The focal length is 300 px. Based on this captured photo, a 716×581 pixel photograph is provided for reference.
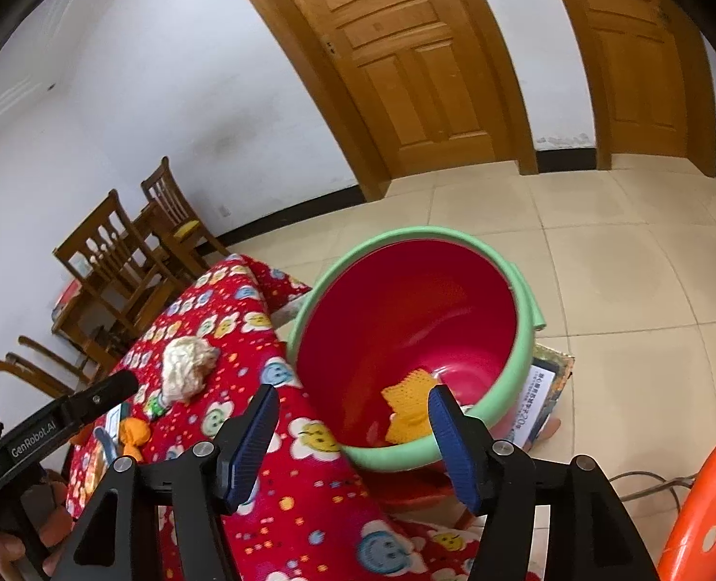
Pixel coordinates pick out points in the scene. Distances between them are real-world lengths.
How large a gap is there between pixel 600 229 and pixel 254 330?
1189 millimetres

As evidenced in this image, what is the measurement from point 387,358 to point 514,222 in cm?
94.8

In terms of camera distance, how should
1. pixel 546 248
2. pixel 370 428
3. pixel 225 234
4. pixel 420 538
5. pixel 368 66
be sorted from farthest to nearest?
pixel 225 234
pixel 368 66
pixel 546 248
pixel 370 428
pixel 420 538

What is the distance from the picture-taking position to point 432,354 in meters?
0.443

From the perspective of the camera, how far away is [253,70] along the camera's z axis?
1204 mm

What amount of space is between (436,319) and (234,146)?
1796mm

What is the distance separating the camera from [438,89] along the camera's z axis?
1271mm

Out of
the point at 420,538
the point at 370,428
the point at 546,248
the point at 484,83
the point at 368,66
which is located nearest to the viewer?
the point at 420,538

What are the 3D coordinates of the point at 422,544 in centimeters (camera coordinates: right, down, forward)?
(4.6, 17.7, 14.8)

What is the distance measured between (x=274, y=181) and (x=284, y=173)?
0.101 meters

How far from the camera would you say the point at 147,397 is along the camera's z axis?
30.0 centimetres

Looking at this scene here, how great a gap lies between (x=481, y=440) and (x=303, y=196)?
1.899m

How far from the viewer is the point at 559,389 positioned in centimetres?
35.1

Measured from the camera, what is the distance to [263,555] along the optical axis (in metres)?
0.117

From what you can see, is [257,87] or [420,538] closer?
[420,538]

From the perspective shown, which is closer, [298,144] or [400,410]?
[400,410]

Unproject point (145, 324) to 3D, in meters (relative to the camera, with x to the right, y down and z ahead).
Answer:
(-0.974, 0.134, 1.101)

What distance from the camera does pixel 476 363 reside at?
1.366 ft

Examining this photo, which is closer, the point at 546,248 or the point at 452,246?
the point at 452,246

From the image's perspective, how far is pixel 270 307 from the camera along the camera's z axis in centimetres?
54.5

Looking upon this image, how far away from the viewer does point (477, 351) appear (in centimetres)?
41.1

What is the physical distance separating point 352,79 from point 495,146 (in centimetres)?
87.4

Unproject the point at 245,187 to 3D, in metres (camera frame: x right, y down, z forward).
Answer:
(-0.766, -0.721, 1.859)
